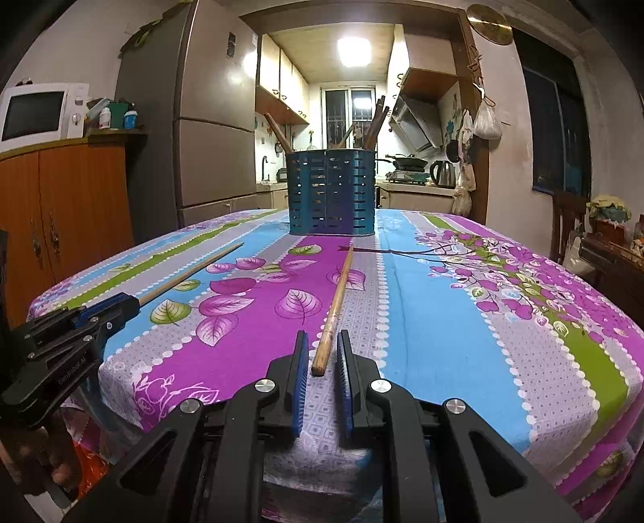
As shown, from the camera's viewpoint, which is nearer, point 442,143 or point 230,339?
point 230,339

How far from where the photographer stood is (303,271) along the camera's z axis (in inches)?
9.79

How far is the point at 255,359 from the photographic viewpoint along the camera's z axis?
0.412 ft

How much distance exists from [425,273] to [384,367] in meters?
0.148

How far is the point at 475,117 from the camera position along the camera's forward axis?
974mm

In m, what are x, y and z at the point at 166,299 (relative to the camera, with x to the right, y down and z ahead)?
(-0.140, 0.023, 0.192)

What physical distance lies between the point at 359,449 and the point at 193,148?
1.012 meters

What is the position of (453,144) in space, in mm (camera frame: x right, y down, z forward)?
(798, -786, 1192)

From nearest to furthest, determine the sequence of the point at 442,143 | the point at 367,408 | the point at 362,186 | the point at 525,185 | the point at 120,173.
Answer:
the point at 367,408 → the point at 362,186 → the point at 120,173 → the point at 525,185 → the point at 442,143

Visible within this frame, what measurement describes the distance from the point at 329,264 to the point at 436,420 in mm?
215

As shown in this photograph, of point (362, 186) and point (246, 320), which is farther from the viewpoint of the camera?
point (362, 186)

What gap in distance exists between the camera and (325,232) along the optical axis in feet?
1.317

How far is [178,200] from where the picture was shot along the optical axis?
30.64 inches

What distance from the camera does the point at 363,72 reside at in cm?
241.1

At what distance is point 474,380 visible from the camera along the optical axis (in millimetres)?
98

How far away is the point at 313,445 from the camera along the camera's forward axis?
0.250 feet

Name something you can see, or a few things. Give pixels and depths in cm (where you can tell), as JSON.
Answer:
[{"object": "orange cabinet", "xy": [81, 209]}, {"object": "blue slotted utensil holder", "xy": [331, 193], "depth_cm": 37.6}, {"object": "microwave", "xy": [40, 110]}, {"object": "chair", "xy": [568, 225]}]

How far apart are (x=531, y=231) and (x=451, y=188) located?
2.122 ft
